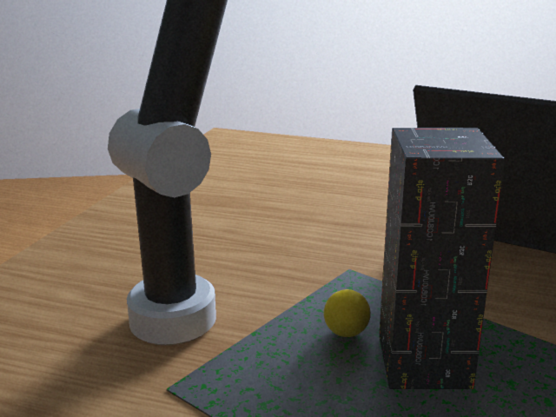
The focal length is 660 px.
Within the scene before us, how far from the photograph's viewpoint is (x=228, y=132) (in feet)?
3.944

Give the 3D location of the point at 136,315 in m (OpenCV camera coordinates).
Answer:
(-0.125, 0.095, 0.589)

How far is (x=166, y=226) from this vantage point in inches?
22.19

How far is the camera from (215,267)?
729mm

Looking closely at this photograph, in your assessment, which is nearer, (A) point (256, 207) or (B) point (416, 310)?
(B) point (416, 310)

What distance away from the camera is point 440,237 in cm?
47.5

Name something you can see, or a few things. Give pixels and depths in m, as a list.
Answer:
- box (437, 254): 0.480 m
- ball (347, 313): 0.575 m

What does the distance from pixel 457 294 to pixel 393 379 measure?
9.0cm

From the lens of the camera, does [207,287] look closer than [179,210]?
No

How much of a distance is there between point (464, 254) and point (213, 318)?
0.817 ft

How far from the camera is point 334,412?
0.507 meters

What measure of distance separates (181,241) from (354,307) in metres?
0.163

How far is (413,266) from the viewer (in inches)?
19.07

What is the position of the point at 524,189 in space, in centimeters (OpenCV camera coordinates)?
(26.5, -2.0, 69.6)

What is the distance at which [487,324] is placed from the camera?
614mm

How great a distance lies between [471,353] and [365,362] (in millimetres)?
94

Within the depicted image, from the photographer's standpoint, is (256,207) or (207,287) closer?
(207,287)

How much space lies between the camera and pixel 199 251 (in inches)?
30.11
